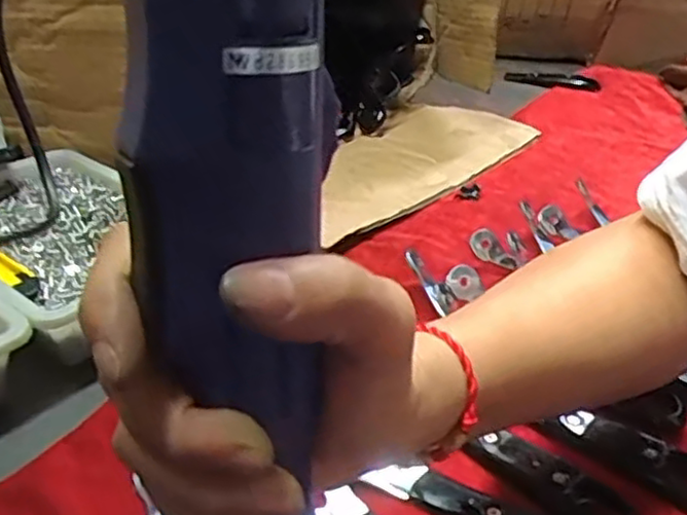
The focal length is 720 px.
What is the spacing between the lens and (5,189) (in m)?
0.541

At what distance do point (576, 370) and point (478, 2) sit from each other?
0.509 metres

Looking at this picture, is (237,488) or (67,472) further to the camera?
(67,472)

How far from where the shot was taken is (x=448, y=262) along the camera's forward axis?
549 mm

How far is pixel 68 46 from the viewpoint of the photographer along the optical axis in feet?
1.809

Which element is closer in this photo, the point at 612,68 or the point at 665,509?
the point at 665,509

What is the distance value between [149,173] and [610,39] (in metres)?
0.945

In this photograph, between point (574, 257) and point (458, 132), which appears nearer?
point (574, 257)

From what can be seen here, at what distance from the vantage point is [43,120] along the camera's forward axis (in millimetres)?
581

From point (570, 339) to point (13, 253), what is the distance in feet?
1.247

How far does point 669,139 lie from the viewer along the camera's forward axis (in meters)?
0.779

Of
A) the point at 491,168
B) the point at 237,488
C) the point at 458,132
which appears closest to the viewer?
the point at 237,488

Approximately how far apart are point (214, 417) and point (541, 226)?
17.28 inches

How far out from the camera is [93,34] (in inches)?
21.11

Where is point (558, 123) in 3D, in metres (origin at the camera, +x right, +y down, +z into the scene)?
(0.245, -0.152, 0.817)

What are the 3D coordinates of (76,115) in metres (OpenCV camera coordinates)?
(-0.214, -0.114, 0.576)

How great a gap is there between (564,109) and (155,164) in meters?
0.777

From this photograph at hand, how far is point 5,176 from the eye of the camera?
557mm

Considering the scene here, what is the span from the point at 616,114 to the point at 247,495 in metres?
0.789

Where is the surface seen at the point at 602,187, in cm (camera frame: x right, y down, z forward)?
(24.5, -6.6, 68.1)

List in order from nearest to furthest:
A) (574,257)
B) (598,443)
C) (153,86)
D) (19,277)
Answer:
1. (153,86)
2. (574,257)
3. (598,443)
4. (19,277)

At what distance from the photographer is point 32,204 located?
1.746 feet

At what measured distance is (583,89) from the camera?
0.913m
